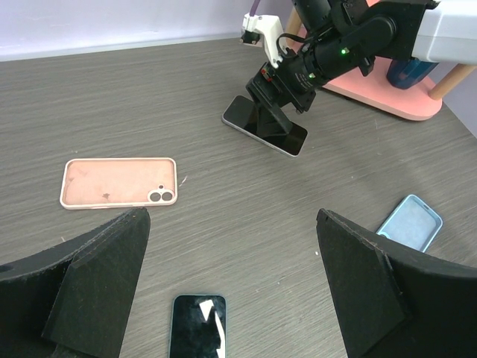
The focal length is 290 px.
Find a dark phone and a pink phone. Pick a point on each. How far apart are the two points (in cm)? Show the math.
Dark phone: at (197, 330), depth ≈ 36.6 cm
Pink phone: at (101, 183), depth ≈ 44.1 cm
Difference across the image ≈ 24.1 cm
Depth difference = 44.1 - 36.6 = 7.5 cm
Straight-line distance = √(difference across the image² + depth difference²) = √(24.1² + 7.5²) = 25.2 cm
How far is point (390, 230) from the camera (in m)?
0.50
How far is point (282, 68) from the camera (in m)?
0.43
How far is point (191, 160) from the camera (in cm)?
49.3
